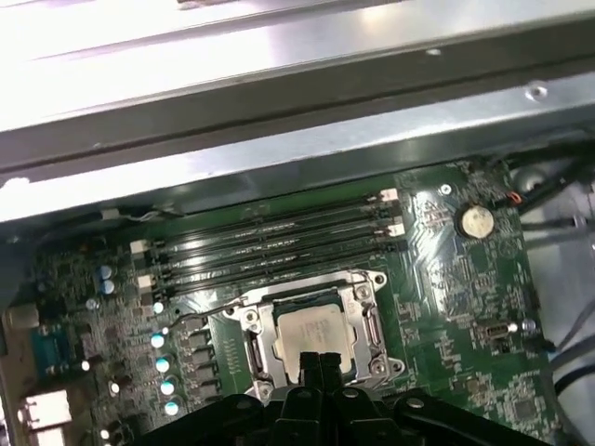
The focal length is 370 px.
Input: quick check: the spot at pixel (x=333, y=370) or the socket located at (x=307, y=282) closer to cam? Reply in plain English.
Output: Looking at the spot at pixel (x=333, y=370) and the socket located at (x=307, y=282), what sits nearer the lens is the spot at pixel (x=333, y=370).
Input: Depth of the spot at pixel (x=360, y=137) from the viewer? Reply in plain English.
Output: From the lens, the spot at pixel (x=360, y=137) is about 3.2 inches away.
Input: From the camera's point of view, is the spot at pixel (x=357, y=119) more than 1.7 inches away? (Y/N)
Output: Y
